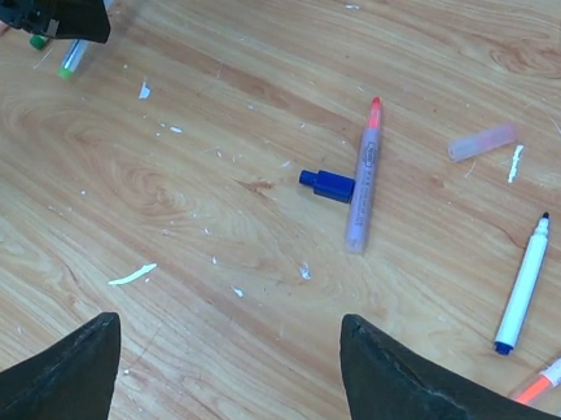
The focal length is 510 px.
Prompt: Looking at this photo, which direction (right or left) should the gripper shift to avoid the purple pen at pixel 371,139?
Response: Left.

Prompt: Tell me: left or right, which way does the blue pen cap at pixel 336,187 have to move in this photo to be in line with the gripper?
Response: Left.

